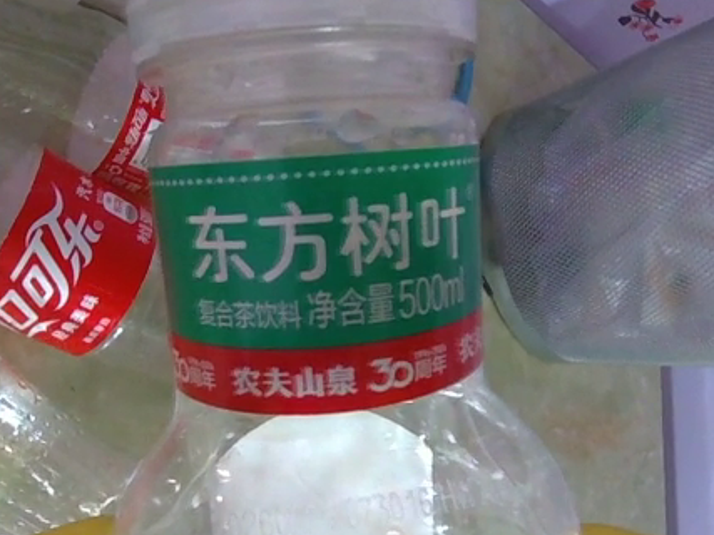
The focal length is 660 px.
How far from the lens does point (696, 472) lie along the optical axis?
2.304ft

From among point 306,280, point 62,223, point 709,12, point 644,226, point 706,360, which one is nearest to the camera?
point 306,280

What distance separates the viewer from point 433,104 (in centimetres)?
7.9

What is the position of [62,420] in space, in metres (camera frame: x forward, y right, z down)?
(0.256, -0.118, 0.061)

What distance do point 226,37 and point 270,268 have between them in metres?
0.026

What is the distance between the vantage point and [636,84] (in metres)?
0.423

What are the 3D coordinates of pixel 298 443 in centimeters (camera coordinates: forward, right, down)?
(7.2, -0.7, 2.0)

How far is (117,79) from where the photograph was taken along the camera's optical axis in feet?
0.767

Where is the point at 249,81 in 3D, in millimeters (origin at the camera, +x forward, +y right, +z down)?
(74, -12, -21)

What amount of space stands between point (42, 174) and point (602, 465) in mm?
521

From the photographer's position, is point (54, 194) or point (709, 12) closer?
point (54, 194)

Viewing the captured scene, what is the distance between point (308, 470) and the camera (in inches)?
2.83

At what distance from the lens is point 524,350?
1.659 ft

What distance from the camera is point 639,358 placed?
474mm

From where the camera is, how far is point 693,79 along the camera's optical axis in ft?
1.272

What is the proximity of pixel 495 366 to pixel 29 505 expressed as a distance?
32.6 centimetres

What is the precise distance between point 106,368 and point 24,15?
137mm

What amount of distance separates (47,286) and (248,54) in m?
0.162

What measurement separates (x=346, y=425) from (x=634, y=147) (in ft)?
1.257

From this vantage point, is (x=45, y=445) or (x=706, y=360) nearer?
(x=45, y=445)

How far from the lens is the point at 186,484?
7.7 centimetres

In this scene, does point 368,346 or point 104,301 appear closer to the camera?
point 368,346

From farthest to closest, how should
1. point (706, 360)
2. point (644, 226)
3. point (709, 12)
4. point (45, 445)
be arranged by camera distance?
point (709, 12) > point (706, 360) > point (644, 226) > point (45, 445)
